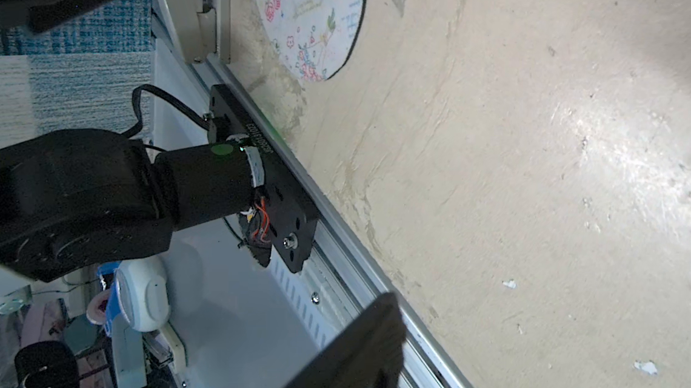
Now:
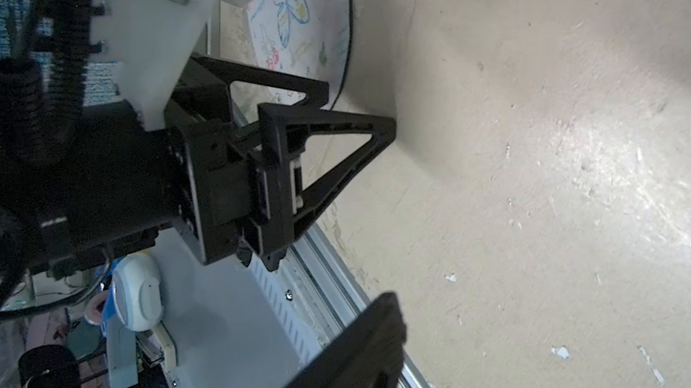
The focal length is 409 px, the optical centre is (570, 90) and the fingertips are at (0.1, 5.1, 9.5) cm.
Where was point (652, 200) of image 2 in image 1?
out of view
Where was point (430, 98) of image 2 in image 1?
[486, 87]
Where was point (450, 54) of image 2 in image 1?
[513, 39]
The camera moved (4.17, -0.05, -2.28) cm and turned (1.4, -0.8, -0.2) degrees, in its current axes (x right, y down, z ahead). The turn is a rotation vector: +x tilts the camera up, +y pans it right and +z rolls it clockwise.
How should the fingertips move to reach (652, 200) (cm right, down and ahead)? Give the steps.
Match in image 1: out of view, so can't triangulate
Depth by eye ≈ 16.9 cm
Right of the camera ≈ 3.4 cm
Down from the camera ≈ 4.3 cm
From the fingertips = (right, down, depth) - fingertips = (3.4, 4.3, 16.9) - (0.1, 5.1, 9.5) = (3.3, -0.8, 7.4) cm
If I closed now, would that point be between the fingertips? no
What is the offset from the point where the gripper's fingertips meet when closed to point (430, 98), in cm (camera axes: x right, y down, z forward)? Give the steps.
Match in image 1: (486, 87)
Lens distortion: small
Without the rotation = (486, 87) rotated by (-1.4, 0.8, 0.2) degrees = (492, 97)
Disparity in x = 492 - 430 = 62 px
Pixels from centre = 492 - 570 = -78 px
Depth = (focal length × move right - pixels from centre × move ahead) / disparity = (409 × 4.17 - (-78) × (-2.28)) / 62 = (1705.53 - 177.84) / 62 = 1527.69 / 62 = 24.6 cm
Right of the camera = (x - centre x) × depth / focal length = (430 - 570) × 24.6 / 409 = -8.4 cm
Down from the camera = (y - centre y) × depth / focal length = (98 - 90) × 24.6 / 409 = 0.5 cm
From the fingertips = (right, down, depth) - fingertips = (-8.4, 0.5, 24.6) - (0.1, 5.1, 9.5) = (-8.5, -4.6, 15.1) cm
If I closed now, would that point be between the fingertips? no
